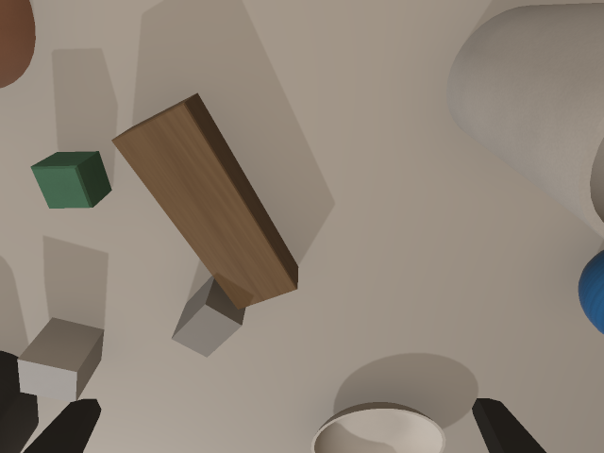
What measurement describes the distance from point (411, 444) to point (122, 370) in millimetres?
289

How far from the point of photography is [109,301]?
0.273 meters

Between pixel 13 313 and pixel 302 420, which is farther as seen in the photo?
pixel 302 420

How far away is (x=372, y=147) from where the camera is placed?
0.680ft

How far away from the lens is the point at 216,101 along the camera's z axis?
0.195 meters

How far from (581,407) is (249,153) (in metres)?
0.388

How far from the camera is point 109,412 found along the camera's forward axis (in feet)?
1.147

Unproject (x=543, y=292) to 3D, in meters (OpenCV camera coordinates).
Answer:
(0.179, 0.049, 0.263)

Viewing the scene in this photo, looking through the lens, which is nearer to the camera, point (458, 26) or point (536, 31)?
point (536, 31)

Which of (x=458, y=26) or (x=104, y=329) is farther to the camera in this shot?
(x=104, y=329)

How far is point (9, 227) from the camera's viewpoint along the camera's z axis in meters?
0.239

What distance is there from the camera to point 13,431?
1.022 feet

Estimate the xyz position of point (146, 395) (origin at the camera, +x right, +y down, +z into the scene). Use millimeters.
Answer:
(-147, 160, 335)

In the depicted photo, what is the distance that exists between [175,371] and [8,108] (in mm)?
234

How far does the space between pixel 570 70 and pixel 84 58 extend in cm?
21.3

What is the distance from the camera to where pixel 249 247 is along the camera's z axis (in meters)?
0.214

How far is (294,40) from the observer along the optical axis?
17.9 cm
